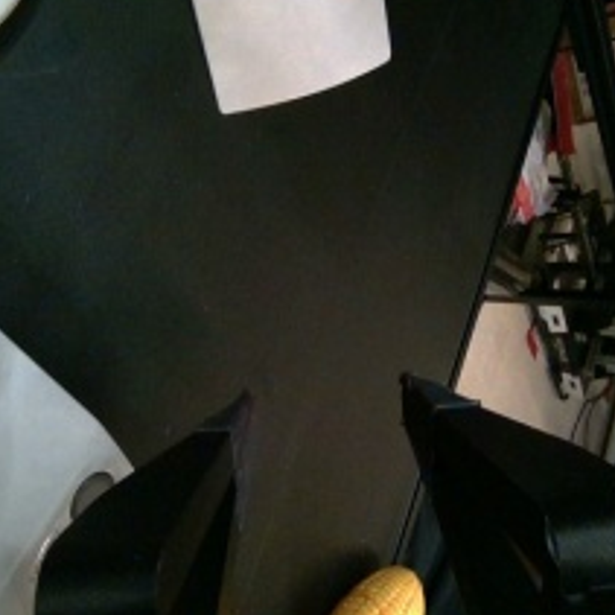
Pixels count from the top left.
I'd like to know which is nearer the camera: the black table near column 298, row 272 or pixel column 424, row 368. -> Comparing the black table near column 298, row 272 and pixel column 424, row 368, the smaller distance from the camera belongs to the black table near column 298, row 272.
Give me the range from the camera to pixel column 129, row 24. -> The distance between the lens and pixel column 129, row 24 is 15.9 cm.
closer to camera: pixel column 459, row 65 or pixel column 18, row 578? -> For pixel column 459, row 65 versus pixel column 18, row 578, closer to the camera is pixel column 18, row 578.
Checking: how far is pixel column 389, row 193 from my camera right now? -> The distance from the camera to pixel column 389, row 193 is 25.6 cm.
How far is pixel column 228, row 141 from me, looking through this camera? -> From where the picture was taken, pixel column 228, row 141 is about 18.7 cm away.
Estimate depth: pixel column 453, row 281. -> Pixel column 453, row 281 sits 30.6 cm from the camera.
